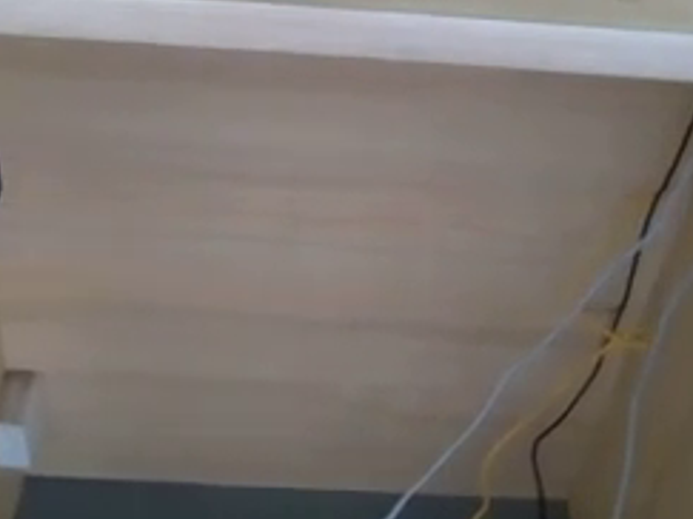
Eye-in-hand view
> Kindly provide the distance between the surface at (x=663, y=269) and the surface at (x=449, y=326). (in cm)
Approximately 23.1 cm
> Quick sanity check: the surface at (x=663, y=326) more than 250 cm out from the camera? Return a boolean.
False
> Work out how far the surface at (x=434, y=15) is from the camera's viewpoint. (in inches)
Approximately 13.1 in
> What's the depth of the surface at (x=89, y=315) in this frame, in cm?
Approximately 103.2 cm
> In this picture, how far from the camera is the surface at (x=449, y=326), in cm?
Approximately 104.7 cm
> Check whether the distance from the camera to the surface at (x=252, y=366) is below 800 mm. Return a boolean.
False
